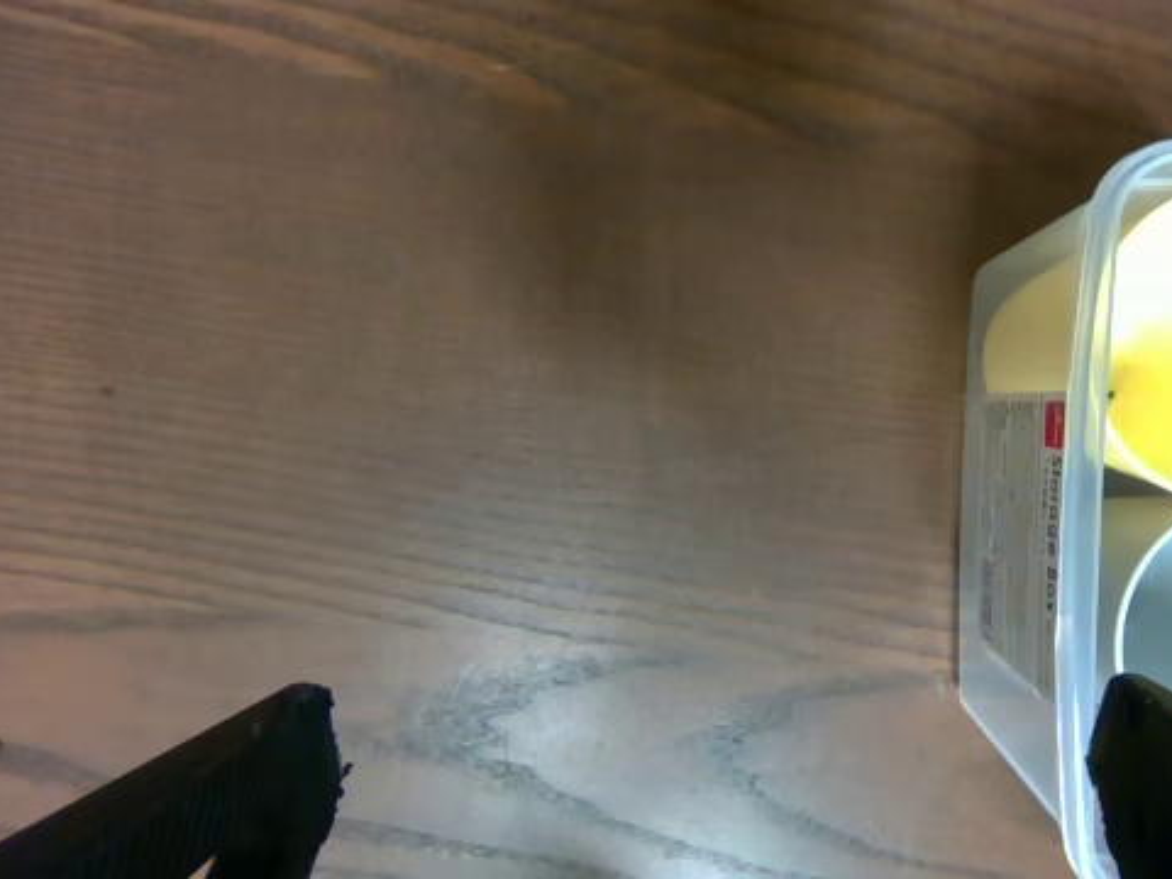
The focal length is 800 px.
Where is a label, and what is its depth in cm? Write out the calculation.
Position in the image: (1021, 416)
Edges: (1008, 668), (1018, 395)
Span in the image = √((1018 − 1008)² + (668 − 395)²) = 273 px
Actual span ≈ 8.3 cm
Depth = focal length × actual span ÷ span in the image = 800 × 8.3 ÷ 273 = 24.3 cm
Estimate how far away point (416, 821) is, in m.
0.272
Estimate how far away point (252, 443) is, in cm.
26.0
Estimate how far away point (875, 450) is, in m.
0.280
